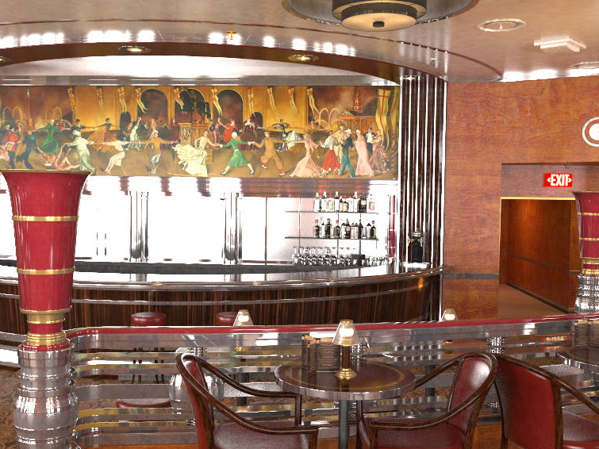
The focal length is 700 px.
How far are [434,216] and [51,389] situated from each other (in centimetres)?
749

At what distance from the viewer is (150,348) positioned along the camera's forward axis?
7.43 metres

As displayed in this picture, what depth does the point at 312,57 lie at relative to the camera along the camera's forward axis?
8065 mm

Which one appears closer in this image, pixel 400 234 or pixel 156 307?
pixel 156 307

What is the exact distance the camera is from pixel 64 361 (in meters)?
3.02

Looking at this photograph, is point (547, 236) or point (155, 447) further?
point (547, 236)

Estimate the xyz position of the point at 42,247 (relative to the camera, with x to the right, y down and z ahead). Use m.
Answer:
(-1.09, 0.10, 2.94)

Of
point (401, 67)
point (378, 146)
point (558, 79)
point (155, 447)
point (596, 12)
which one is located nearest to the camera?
point (155, 447)

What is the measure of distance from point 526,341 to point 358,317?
4354 mm

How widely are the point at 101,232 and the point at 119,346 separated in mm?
7503

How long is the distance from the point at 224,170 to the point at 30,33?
3.62m

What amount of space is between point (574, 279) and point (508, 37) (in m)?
6.24

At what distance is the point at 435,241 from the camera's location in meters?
9.83

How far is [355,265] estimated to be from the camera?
10007mm

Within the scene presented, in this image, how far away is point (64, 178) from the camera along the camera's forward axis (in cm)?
293

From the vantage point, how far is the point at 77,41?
24.5ft

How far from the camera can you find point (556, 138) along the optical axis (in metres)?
9.38

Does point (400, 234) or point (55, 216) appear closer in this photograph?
point (55, 216)

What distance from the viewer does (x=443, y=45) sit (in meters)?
7.71

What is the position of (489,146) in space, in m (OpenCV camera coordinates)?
(2.61, -1.07, 9.75)

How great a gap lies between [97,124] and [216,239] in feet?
8.03

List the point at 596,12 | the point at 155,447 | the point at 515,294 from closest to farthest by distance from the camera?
the point at 155,447
the point at 596,12
the point at 515,294

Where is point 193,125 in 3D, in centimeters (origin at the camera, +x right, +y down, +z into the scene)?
(-154, -144, 1023)
